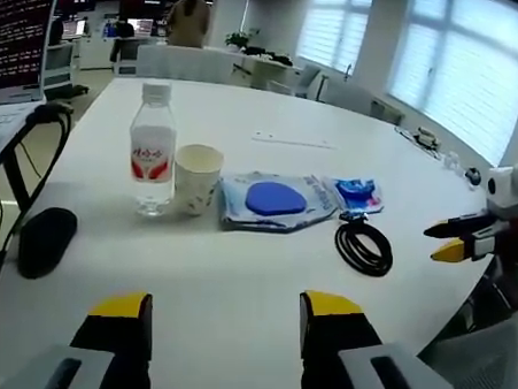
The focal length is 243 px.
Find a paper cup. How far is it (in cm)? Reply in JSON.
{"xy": [198, 178], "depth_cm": 29.1}
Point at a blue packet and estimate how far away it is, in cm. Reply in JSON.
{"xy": [355, 192], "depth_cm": 43.8}
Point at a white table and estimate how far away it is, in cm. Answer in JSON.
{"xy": [231, 295], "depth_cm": 24.6}
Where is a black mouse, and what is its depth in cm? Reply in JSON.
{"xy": [46, 240], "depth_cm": 21.9}
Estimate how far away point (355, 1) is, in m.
2.41
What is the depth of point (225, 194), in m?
0.36
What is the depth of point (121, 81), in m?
0.89
